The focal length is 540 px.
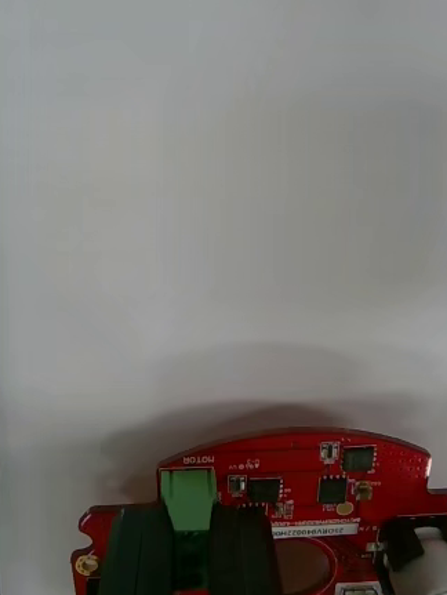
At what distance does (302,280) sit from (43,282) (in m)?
0.048

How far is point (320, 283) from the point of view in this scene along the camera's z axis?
0.342ft

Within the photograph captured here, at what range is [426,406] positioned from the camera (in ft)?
0.402

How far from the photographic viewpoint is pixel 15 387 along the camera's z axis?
0.348 feet

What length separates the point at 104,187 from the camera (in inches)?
3.52

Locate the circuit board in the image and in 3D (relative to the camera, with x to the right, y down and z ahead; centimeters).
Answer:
(337,519), at (2.3, 4.6, 11.4)

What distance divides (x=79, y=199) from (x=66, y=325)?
0.082 feet

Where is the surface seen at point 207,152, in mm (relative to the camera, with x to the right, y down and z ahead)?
(-3, -24, 89)

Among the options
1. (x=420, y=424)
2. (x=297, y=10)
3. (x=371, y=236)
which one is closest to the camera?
(x=297, y=10)

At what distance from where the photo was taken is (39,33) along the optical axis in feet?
0.253

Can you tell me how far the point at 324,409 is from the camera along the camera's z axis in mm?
119

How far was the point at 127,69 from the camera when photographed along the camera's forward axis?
0.081 m

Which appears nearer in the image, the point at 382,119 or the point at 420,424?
the point at 382,119

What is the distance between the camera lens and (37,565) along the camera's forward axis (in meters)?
0.130

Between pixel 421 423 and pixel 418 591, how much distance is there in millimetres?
34

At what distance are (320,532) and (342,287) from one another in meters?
0.051

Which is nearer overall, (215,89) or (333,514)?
(215,89)

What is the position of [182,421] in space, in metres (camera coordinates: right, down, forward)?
(-0.009, 0.026, 0.115)
